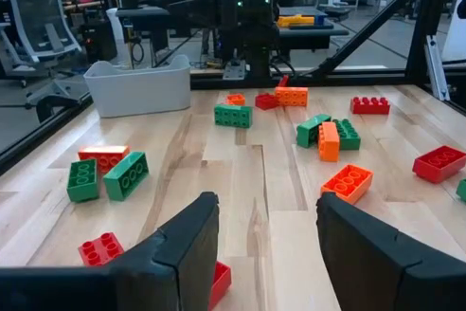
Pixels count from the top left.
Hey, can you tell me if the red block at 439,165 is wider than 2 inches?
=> no
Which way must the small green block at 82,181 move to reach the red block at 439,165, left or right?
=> right
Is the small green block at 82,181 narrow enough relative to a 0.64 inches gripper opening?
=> no
